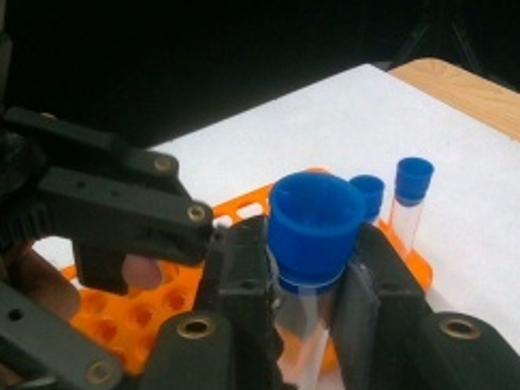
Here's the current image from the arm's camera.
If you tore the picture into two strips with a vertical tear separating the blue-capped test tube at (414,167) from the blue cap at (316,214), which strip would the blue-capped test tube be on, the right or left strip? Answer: right
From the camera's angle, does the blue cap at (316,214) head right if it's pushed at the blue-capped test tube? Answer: yes
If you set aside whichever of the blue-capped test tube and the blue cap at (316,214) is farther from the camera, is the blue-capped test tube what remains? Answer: no
